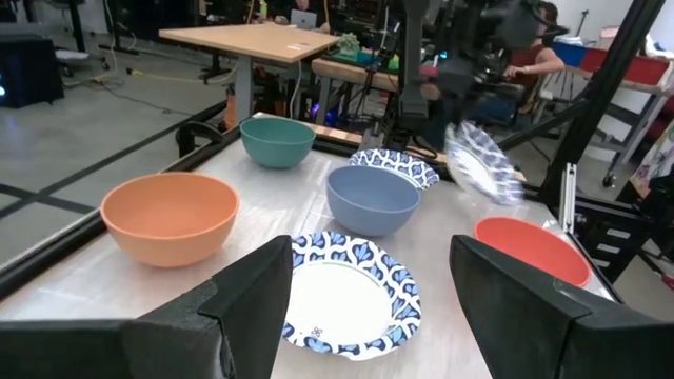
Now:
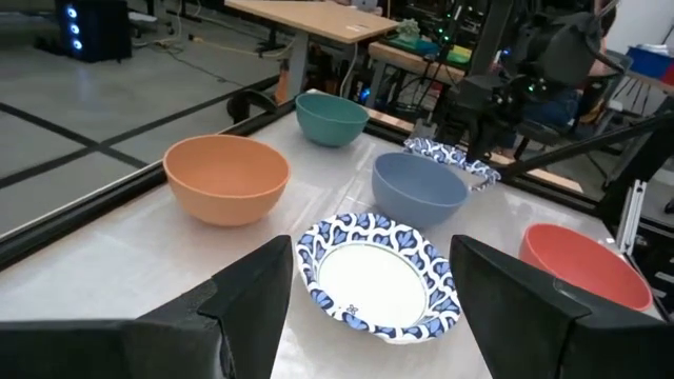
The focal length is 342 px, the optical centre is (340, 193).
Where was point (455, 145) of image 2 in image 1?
[403, 151]
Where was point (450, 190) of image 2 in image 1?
[403, 195]
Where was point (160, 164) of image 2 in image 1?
[99, 213]
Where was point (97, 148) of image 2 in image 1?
[34, 199]
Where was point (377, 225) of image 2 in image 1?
[333, 243]
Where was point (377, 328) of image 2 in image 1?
[341, 348]
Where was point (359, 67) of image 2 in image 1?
[307, 84]
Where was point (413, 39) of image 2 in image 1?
[354, 52]
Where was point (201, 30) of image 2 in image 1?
[139, 62]
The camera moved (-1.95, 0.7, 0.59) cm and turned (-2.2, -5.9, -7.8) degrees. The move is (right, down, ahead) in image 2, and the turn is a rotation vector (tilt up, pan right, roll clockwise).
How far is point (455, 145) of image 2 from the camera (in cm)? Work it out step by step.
In image 1: (403, 151)
Lens distortion: small
With the camera's turn undone = (403, 151) rotated by (2.2, 5.9, 7.8) degrees = (447, 148)
Disparity in x = 447 − 455 = -8 px, too small to triangulate
Depth by eye ≈ 79.4 cm
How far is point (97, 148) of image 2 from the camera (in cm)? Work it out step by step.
In image 1: (34, 199)
Lens distortion: small
With the camera's turn undone = (34, 199) rotated by (2.2, 5.9, 7.8) degrees = (94, 150)
Disparity in x = 94 − 97 = -3 px, too small to triangulate
Depth by eye ≈ 180.2 cm
